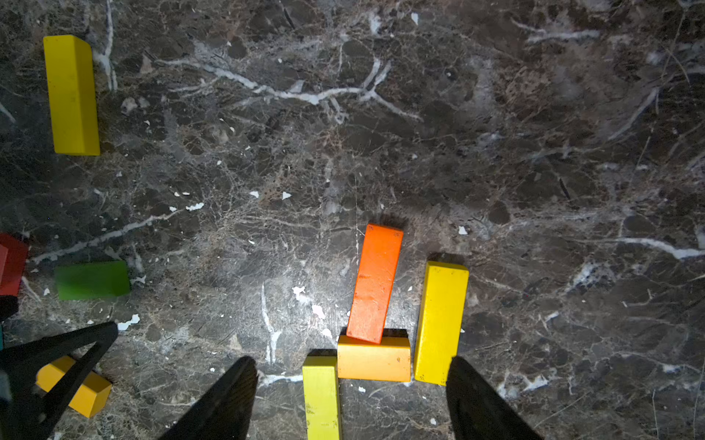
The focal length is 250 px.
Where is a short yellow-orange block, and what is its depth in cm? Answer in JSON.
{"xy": [374, 362], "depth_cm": 20.3}
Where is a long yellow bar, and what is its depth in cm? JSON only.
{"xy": [322, 400], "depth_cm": 21.2}
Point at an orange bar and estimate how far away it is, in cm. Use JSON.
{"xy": [376, 284], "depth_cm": 19.8}
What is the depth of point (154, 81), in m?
0.22
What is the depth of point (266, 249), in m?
0.22
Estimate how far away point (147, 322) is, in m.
0.24
